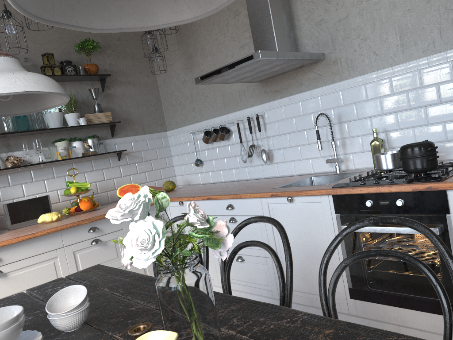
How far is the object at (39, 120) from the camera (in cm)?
357.5
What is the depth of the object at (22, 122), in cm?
355.8
